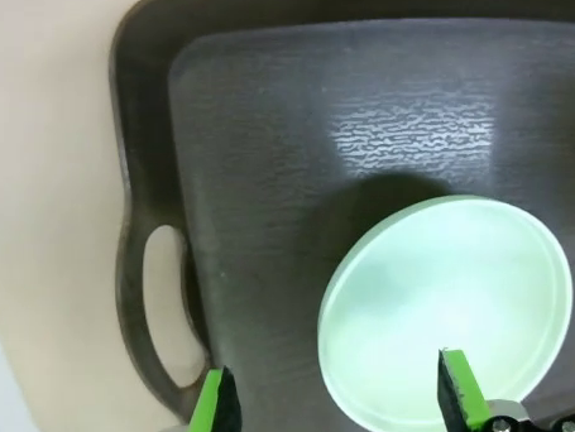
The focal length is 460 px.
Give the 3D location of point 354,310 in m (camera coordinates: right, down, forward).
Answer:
(0.031, 0.044, 0.211)

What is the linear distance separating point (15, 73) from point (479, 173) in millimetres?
245

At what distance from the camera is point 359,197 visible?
0.752 ft

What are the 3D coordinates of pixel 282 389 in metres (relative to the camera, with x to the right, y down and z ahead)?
(-0.003, 0.100, 0.251)

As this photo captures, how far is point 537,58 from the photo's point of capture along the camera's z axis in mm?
220

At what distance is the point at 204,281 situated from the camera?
228mm

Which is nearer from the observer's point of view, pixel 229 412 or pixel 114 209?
pixel 229 412

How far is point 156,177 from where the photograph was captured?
21.2cm

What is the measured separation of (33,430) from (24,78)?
0.210 meters

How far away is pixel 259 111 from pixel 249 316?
0.105 metres

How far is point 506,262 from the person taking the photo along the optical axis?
0.689 ft

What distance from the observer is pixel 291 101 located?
212mm

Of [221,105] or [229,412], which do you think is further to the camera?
[221,105]

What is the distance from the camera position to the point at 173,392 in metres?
0.242

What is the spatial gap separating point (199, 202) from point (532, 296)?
0.573ft

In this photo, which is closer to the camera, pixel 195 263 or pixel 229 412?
pixel 229 412

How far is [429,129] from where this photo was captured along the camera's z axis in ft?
0.737

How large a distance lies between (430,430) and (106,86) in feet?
0.741

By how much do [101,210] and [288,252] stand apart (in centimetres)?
9.6

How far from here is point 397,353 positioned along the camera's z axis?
218mm

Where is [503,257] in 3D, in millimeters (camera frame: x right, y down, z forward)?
(107, 21, 209)
